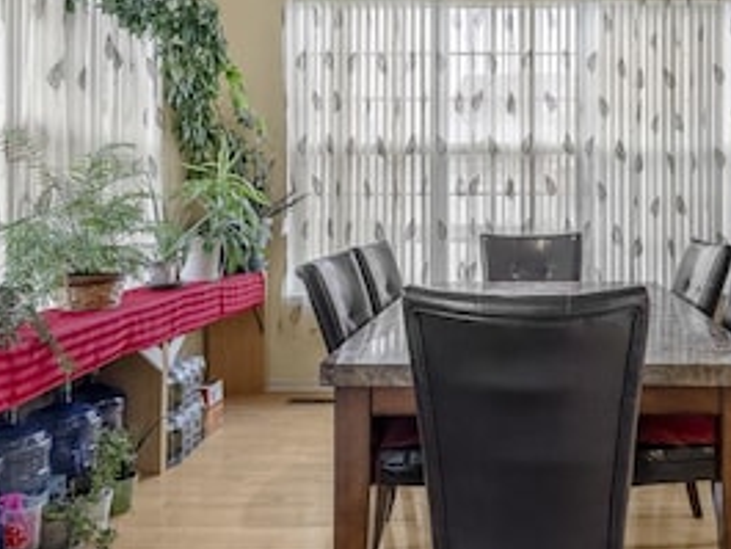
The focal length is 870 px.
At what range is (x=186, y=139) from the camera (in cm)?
461

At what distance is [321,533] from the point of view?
3.07 metres

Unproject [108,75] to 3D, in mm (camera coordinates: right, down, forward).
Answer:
(-1107, -885, 3985)

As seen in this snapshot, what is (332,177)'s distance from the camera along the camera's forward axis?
199 inches

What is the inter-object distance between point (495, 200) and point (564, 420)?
329 centimetres

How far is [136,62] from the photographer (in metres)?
4.27

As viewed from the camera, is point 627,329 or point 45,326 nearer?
point 627,329

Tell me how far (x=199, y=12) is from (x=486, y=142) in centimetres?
171

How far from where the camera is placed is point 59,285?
3.10 metres

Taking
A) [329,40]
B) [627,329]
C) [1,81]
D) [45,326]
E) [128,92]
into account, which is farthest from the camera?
[329,40]

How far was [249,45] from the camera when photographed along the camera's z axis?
515cm

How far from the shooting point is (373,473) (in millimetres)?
2163

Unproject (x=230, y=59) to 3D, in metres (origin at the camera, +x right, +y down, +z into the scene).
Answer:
(-0.73, -1.21, 4.92)

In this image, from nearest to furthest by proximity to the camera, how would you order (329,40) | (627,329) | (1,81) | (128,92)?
1. (627,329)
2. (1,81)
3. (128,92)
4. (329,40)

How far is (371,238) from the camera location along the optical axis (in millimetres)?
5045

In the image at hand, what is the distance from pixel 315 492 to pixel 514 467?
6.05 feet

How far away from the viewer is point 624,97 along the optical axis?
15.6 feet

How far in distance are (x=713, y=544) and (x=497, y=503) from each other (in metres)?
1.38

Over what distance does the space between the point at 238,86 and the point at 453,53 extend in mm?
1241

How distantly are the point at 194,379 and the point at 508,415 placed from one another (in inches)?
109

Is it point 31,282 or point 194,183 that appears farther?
point 194,183

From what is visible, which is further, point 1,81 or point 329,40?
point 329,40

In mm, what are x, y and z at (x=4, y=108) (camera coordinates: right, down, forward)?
(-1250, -594, 3250)
